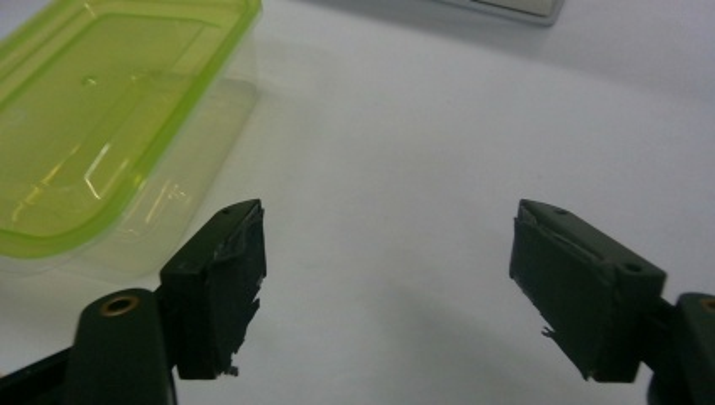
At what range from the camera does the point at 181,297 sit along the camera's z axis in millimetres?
74

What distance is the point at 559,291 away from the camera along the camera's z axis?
0.071 meters

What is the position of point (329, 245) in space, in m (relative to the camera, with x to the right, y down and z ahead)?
(-0.011, 0.018, 0.156)

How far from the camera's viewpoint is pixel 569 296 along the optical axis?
0.225 feet

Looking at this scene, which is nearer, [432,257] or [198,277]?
[198,277]

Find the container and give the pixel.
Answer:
[93,108]

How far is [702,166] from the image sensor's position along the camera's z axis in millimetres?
167

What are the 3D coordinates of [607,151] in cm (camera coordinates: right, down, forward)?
(12.1, -2.5, 17.4)

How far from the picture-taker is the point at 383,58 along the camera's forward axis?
0.730 ft

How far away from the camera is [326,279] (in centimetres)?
14.8

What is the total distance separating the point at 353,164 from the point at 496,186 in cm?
6.8

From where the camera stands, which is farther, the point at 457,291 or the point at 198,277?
the point at 457,291

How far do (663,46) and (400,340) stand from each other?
22.9 centimetres

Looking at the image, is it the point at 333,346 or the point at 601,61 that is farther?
the point at 601,61

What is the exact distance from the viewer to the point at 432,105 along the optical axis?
198 mm

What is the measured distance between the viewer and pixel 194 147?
0.190m

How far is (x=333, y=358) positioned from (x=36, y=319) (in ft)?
0.403

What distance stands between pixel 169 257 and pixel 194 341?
0.315ft
